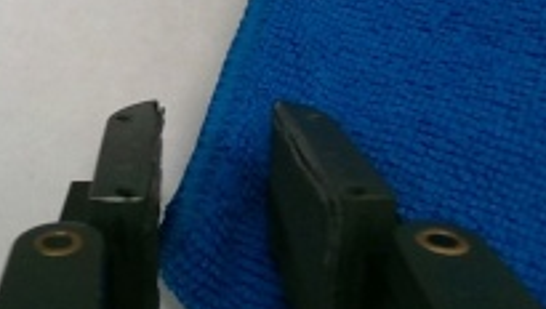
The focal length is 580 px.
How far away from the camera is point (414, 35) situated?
111mm

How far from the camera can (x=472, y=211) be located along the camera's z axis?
98 millimetres

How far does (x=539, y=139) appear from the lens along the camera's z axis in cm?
10.3

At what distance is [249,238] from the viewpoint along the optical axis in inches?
3.74

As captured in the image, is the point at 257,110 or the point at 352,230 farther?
the point at 257,110

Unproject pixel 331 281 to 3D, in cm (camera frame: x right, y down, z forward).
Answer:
(0.7, 1.6, 7.6)

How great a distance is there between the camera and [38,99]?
0.414ft

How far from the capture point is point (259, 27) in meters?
0.114

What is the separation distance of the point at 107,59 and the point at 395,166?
0.071m

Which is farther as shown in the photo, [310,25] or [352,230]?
[310,25]

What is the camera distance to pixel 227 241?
94 mm

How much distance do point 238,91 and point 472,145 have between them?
4.0 cm

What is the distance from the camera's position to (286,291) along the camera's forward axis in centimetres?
9.0

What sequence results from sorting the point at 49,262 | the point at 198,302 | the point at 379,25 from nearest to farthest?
the point at 49,262
the point at 198,302
the point at 379,25

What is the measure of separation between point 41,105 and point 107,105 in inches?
0.62

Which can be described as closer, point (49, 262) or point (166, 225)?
point (49, 262)

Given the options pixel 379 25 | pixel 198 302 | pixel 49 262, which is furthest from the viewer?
pixel 379 25

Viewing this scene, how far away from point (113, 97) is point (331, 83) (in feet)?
0.168

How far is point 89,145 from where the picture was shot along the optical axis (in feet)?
0.402

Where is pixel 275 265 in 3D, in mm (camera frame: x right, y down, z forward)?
(0, 17, 94)

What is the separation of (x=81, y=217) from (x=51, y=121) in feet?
0.191

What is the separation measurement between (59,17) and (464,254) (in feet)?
0.357

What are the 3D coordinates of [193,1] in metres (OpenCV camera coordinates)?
(-0.020, -0.038, 0.141)
